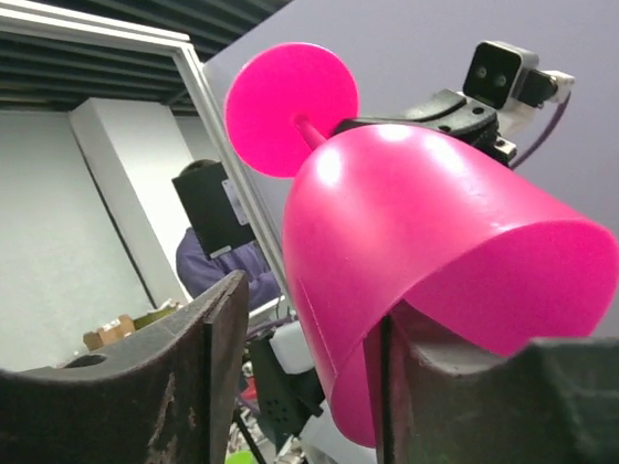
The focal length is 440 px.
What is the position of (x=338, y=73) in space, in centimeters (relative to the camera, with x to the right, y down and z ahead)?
(1.6, -8.6, 23.3)

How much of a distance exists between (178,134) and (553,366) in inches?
176.46

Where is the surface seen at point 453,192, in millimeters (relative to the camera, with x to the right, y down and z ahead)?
(37, -10, 111)

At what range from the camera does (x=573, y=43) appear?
0.562 metres

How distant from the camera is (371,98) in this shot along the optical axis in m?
0.703

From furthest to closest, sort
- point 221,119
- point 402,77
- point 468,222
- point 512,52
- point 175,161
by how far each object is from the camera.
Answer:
point 175,161 → point 221,119 → point 402,77 → point 512,52 → point 468,222

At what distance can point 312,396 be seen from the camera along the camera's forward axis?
52.8 centimetres

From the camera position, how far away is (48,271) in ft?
10.194

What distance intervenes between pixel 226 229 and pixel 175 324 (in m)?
0.962

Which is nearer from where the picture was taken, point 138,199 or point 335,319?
point 335,319

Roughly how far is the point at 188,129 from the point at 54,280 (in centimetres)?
201.0

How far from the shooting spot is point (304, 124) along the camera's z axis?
0.765 ft

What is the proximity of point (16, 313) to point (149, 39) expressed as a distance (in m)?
2.795

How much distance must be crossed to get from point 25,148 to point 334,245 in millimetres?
3904

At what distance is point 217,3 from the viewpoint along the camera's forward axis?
316.3 cm

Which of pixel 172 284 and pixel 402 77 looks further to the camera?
pixel 172 284

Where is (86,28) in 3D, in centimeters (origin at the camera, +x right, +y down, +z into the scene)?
(-32.5, -29.8, 63.4)

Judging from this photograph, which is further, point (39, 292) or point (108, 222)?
point (108, 222)

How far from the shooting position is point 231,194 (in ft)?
3.410

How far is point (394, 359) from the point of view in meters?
0.073

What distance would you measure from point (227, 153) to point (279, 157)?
1.979 feet

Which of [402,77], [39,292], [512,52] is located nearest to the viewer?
[512,52]

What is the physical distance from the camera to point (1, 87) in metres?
3.121
